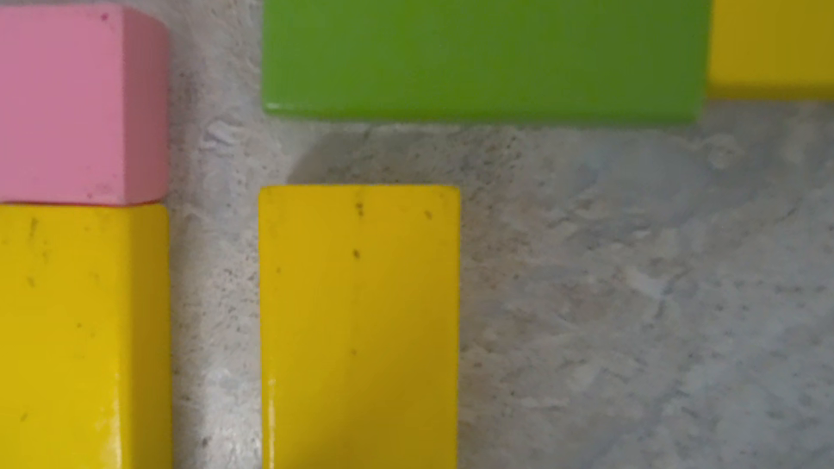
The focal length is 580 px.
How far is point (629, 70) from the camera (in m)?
0.077
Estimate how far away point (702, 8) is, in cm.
7.5
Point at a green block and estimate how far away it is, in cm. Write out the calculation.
Pixel: (449, 2)
Edges: (264, 0), (709, 0)
Apparent size = 709 − 264 = 445 px
Actual size ≈ 6.0 cm
Depth = focal length × actual size / apparent size = 580 × 6.0 / 445 = 7.8 cm
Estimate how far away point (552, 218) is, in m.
0.094
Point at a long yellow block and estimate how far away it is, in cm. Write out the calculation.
Pixel: (357, 249)
Edges: (264, 437), (455, 437)
Apparent size = 455 − 264 = 191 px
Actual size ≈ 2.8 cm
Depth = focal length × actual size / apparent size = 580 × 2.8 / 191 = 8.5 cm
